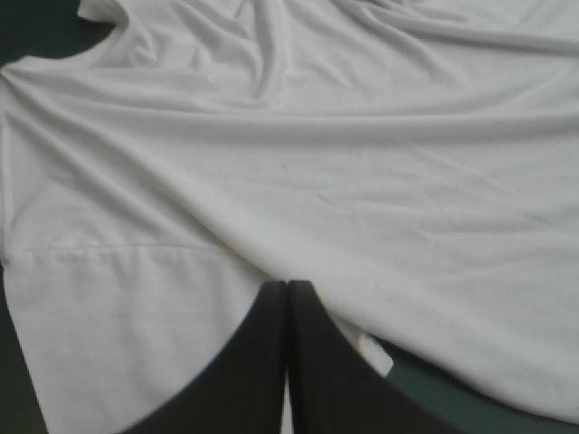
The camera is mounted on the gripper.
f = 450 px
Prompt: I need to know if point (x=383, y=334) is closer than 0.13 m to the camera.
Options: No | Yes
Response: No

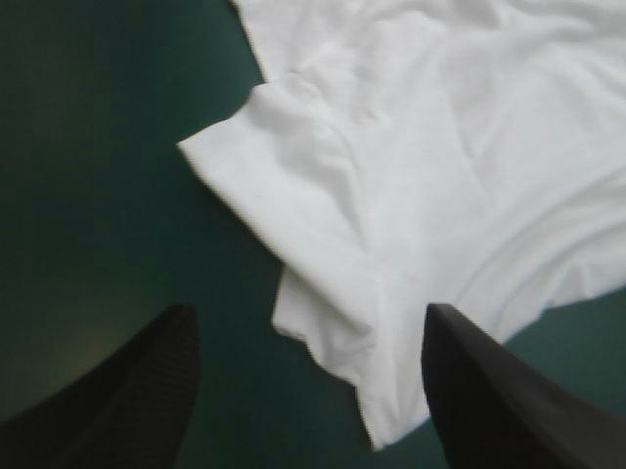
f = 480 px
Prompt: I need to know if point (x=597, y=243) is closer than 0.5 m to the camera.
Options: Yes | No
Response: Yes

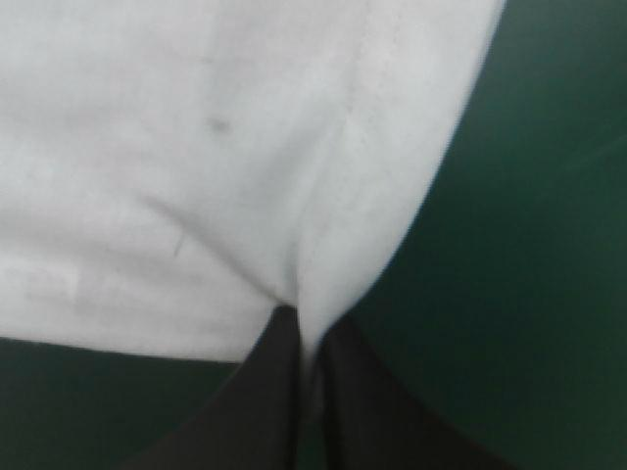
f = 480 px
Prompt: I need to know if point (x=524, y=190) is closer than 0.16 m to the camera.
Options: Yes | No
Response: Yes

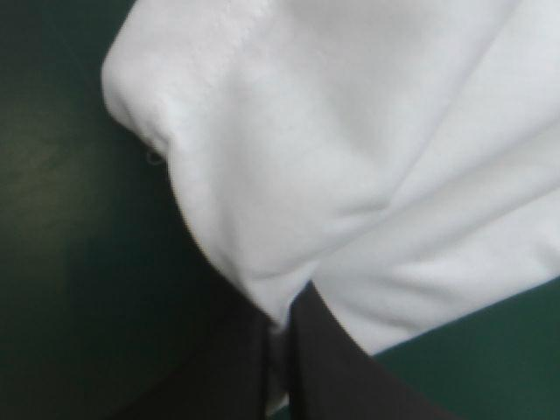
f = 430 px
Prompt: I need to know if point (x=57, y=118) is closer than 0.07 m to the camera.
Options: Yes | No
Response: No

